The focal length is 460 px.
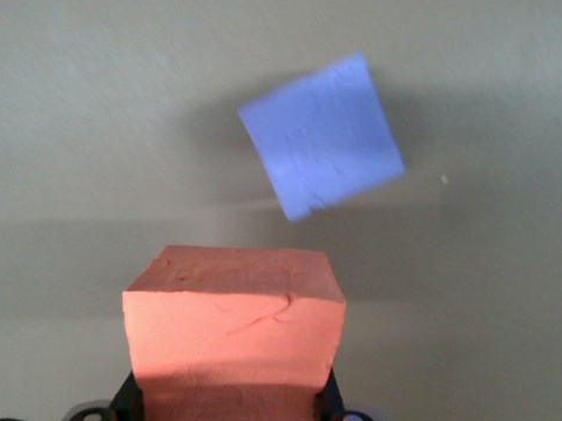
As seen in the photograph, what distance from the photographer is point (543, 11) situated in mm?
264

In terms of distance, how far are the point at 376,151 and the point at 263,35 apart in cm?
9.7

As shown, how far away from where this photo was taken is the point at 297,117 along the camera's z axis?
0.21m

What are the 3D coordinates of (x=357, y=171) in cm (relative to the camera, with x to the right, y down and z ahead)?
(3.6, -1.8, 21.9)

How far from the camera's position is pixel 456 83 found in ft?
0.88

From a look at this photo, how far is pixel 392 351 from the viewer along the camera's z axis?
1.000 feet

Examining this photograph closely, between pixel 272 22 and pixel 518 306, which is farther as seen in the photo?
pixel 518 306

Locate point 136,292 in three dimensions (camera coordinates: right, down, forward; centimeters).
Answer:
(-4.0, 2.3, 12.3)

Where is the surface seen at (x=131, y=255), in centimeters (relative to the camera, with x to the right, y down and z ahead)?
(-9.3, 2.8, 27.9)

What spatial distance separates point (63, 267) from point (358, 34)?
225 millimetres

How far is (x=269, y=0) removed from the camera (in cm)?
25.3

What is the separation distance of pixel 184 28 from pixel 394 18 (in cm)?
11.7

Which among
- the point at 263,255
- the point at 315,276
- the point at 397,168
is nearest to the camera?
the point at 315,276

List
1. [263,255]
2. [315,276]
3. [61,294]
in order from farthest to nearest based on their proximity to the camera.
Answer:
[61,294]
[263,255]
[315,276]

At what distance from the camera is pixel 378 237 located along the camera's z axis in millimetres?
287

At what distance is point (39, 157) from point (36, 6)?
83 mm

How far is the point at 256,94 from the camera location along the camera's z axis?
0.26 meters

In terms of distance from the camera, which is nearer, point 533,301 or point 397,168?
point 397,168

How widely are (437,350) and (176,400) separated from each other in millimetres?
223

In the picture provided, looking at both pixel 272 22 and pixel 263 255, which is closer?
pixel 263 255

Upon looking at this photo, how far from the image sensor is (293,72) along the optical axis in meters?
0.26

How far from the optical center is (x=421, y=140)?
0.28 metres

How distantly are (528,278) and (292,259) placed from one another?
0.668ft
